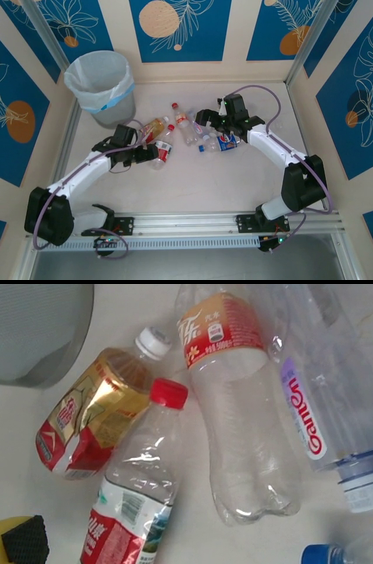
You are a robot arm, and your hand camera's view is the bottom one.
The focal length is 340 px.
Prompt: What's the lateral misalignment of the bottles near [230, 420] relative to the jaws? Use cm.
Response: Right 1.4 cm.

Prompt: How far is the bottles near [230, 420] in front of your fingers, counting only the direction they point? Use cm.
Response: 14.4 cm.

